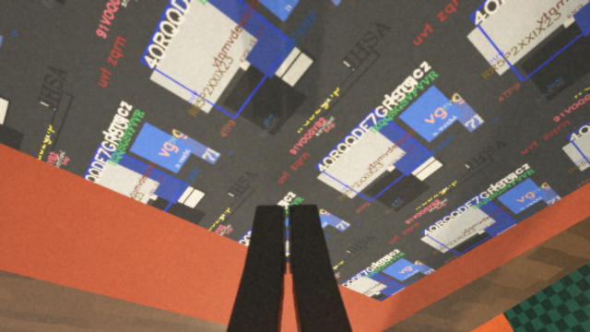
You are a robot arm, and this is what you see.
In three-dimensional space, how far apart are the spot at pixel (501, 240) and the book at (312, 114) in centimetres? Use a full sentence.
The straight-line distance between the spot at pixel (501, 240) and the book at (312, 114) is 14 centimeters.
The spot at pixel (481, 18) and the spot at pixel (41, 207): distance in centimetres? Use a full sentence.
Taking depth into account, the spot at pixel (481, 18) and the spot at pixel (41, 207) are 18 centimeters apart.
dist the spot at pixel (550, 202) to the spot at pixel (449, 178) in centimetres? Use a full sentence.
distance from the spot at pixel (550, 202) to the spot at pixel (449, 178) is roughly 5 centimeters
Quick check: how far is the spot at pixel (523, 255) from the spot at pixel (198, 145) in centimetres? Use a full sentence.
The actual distance between the spot at pixel (523, 255) and the spot at pixel (198, 145) is close to 19 centimeters.
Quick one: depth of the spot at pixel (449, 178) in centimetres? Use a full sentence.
In camera coordinates, the spot at pixel (449, 178) has a depth of 12 centimeters.
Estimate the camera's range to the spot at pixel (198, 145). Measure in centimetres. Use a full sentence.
Relative to the camera, the spot at pixel (198, 145) sits at a depth of 10 centimeters.
